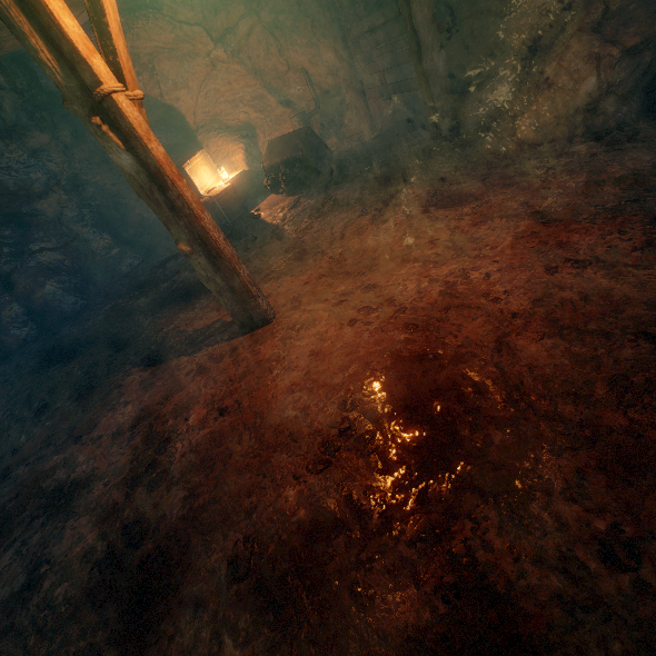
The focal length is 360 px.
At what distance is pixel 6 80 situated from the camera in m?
8.04

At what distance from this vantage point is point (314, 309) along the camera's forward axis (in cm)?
460

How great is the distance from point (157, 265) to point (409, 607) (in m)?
9.30

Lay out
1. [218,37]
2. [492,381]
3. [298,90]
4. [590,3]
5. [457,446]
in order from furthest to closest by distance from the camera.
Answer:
[298,90] > [218,37] > [590,3] > [492,381] > [457,446]

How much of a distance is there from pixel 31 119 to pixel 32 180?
1524 millimetres

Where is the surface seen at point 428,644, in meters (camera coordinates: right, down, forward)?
(0.50, 1.57, 1.80)

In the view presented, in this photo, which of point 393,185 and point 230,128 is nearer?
point 393,185

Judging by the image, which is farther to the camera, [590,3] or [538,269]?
[590,3]

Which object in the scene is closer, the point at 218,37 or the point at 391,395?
the point at 391,395

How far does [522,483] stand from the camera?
7.05 ft

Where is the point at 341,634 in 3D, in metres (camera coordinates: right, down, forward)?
(0.08, 1.63, 1.94)

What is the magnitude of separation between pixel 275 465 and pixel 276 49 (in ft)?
38.7

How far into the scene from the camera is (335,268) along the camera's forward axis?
5218 mm

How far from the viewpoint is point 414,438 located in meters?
2.64

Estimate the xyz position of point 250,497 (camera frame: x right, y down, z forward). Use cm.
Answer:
(-61, 134, 287)

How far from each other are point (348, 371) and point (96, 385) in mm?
4282

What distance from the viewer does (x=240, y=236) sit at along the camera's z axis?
8.33 metres

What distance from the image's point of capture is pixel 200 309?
626 cm

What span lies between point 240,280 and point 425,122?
7022mm

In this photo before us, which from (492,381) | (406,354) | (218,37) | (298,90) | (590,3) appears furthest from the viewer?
(298,90)

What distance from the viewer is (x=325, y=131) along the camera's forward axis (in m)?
11.4

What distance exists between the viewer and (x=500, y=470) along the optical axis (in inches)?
88.3

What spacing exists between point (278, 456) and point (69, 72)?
3.84 m
